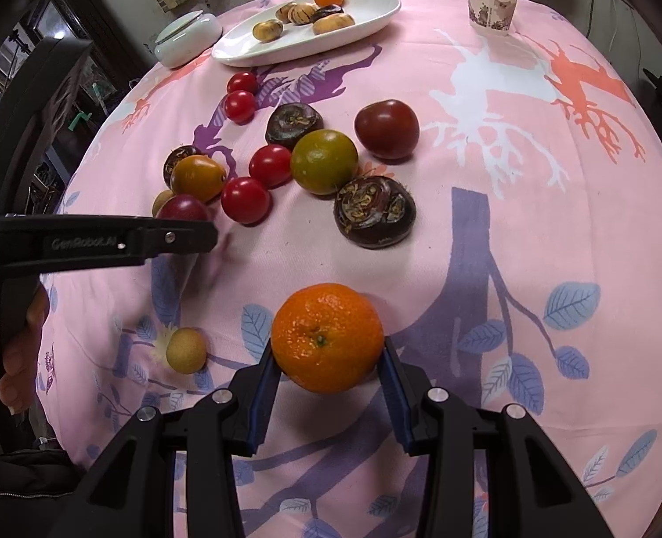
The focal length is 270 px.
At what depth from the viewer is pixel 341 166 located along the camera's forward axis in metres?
0.138

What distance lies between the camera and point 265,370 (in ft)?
0.291

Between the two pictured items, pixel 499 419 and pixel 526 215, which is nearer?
pixel 499 419

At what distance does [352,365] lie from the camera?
0.093 metres

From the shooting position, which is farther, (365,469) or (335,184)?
(335,184)

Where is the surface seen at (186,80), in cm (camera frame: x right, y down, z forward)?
(-22.0, -29.1, 29.5)

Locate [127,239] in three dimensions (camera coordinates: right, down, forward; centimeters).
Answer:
(-7.5, -1.1, 7.8)

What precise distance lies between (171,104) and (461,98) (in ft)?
1.165

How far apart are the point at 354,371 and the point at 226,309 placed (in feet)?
0.319

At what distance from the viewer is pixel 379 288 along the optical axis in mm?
138

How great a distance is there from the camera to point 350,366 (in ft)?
0.304

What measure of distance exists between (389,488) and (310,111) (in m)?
0.237

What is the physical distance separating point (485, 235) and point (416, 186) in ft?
0.164

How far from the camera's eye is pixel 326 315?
9.5 centimetres

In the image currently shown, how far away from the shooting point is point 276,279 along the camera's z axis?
15.4cm

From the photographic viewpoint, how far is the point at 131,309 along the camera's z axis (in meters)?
0.178

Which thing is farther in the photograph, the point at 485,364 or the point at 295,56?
the point at 295,56
